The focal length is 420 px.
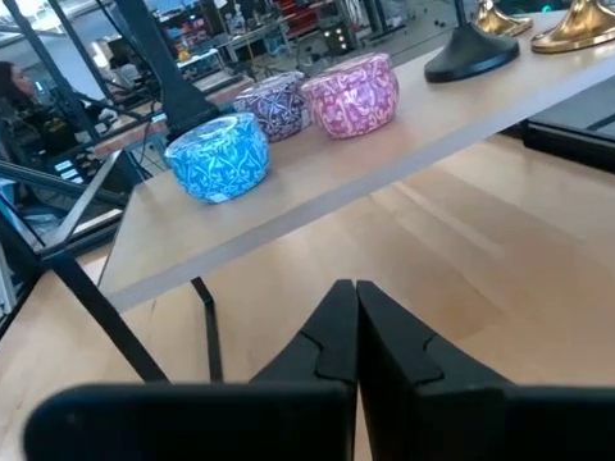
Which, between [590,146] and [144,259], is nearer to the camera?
[144,259]

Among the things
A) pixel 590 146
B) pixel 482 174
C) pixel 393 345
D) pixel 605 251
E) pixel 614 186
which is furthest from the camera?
pixel 482 174

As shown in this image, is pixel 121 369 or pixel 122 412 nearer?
pixel 122 412

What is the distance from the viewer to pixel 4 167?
65.3cm

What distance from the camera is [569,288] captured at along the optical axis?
289 mm

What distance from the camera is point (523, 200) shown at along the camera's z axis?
0.39 m

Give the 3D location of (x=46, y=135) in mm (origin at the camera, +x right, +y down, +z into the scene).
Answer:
(-1213, -445, 1954)

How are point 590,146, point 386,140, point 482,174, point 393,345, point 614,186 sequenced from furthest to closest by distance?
point 482,174 → point 590,146 → point 614,186 → point 386,140 → point 393,345

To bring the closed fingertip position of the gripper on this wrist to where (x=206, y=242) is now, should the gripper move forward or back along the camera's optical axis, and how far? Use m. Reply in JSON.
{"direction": "forward", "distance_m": 0.109}

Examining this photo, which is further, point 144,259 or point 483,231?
point 483,231

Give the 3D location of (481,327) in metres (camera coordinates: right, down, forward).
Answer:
(0.123, 0.068, 0.290)

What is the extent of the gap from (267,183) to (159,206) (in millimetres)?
93

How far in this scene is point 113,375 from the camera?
40.5 cm

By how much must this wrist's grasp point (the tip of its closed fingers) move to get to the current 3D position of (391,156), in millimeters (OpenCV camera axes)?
(32, -57, 113)

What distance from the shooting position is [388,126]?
26.4 cm

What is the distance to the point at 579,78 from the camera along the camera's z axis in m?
0.23

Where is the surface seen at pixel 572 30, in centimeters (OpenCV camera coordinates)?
(16.9, -12.8, 25.7)

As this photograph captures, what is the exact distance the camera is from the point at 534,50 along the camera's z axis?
281 millimetres

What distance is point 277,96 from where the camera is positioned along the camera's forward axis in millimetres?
308

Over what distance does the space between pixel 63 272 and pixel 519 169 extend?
43.1cm

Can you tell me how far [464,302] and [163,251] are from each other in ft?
0.73

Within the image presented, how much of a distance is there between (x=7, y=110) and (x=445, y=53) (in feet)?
7.56

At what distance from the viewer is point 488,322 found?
0.29 m

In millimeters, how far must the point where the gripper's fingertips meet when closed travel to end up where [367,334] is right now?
25

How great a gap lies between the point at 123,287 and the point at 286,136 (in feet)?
0.56

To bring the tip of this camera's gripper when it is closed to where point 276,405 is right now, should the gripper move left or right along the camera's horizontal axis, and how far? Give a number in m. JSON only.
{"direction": "left", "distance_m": 0.016}

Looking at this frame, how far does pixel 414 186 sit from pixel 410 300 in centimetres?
19.9
